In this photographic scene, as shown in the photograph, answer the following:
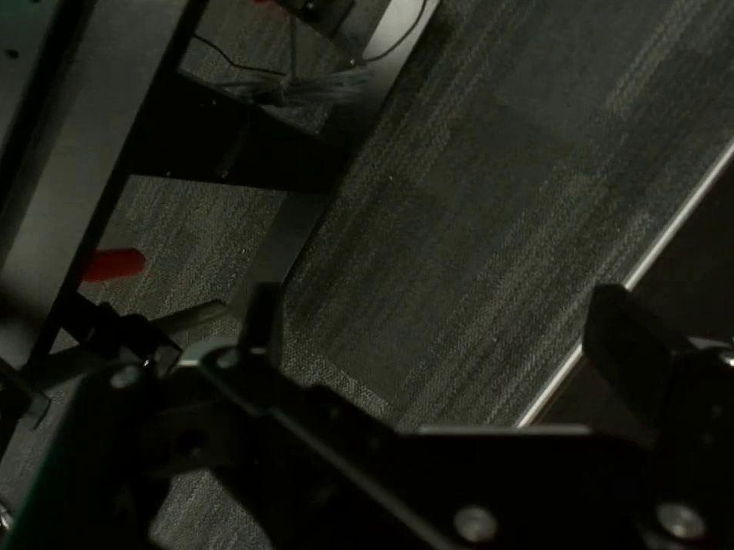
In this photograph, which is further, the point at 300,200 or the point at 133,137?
the point at 300,200

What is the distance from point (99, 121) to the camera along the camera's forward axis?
0.255 meters

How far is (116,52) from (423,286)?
0.845 meters

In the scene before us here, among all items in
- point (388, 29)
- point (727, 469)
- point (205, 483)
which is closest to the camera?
point (727, 469)

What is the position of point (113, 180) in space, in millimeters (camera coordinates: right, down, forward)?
(-121, -45, 262)

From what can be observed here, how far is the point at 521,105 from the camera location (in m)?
0.982

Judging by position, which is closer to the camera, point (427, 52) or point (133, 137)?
point (133, 137)

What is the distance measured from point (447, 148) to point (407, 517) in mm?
984

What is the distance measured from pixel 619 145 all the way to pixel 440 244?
0.338 meters

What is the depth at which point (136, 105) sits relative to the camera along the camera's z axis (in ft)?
0.823

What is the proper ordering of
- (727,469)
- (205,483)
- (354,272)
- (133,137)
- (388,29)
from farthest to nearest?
1. (205,483)
2. (354,272)
3. (388,29)
4. (133,137)
5. (727,469)

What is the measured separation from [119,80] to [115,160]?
36 mm

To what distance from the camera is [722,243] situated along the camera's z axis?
899 mm

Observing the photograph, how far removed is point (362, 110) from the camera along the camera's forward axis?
98.2 cm

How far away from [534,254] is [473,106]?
0.282m

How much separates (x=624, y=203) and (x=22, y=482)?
143.1 centimetres

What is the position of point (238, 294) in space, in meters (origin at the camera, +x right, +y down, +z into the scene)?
(-0.250, 0.038, 1.073)

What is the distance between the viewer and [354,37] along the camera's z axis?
979mm

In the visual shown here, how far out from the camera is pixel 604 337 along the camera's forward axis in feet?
0.509

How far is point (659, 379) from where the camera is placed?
13.1 cm

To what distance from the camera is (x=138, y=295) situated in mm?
1157

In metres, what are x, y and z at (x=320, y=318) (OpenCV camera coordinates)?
(-0.092, 0.085, 1.101)

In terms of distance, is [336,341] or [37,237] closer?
[37,237]
